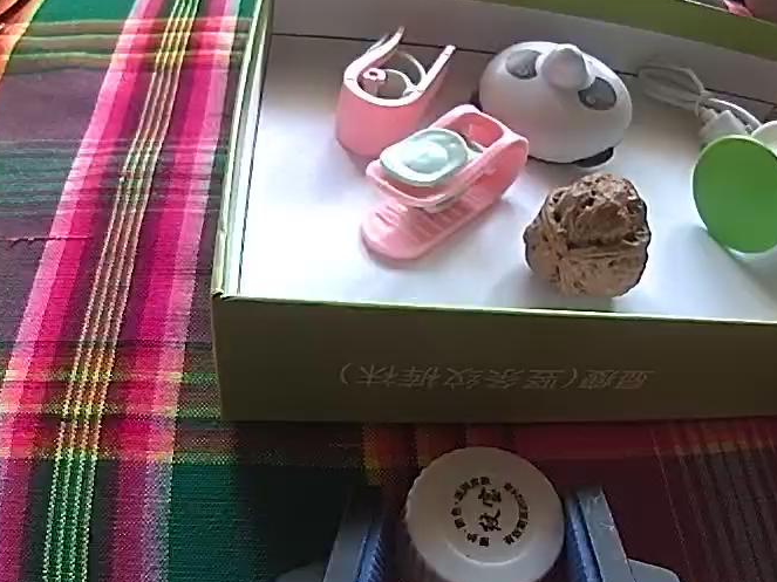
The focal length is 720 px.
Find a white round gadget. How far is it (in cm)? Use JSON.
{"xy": [483, 514], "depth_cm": 11.4}
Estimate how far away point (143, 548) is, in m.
0.113
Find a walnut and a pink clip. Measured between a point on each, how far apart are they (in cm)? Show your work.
Walnut: at (587, 240), depth: about 15.0 cm
Pink clip: at (437, 192), depth: about 15.3 cm
Offset across the image: about 3.3 cm
Depth offset = 15.3 - 15.0 = 0.3 cm
Total distance = sqrt(offset across the image^2 + depth offset^2) = sqrt(3.3^2 + 0.3^2) = 3.3 cm
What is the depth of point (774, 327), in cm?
12.9
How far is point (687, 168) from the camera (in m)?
0.218
